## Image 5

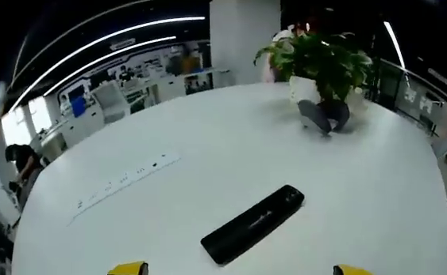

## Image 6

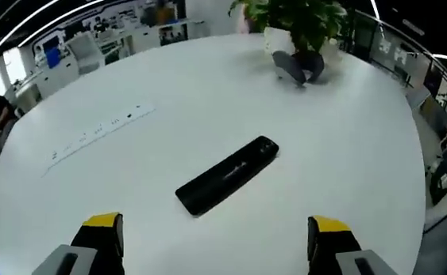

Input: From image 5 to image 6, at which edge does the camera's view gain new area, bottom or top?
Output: bottom
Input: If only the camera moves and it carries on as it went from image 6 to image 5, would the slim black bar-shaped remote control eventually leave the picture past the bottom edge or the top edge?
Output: the bottom edge
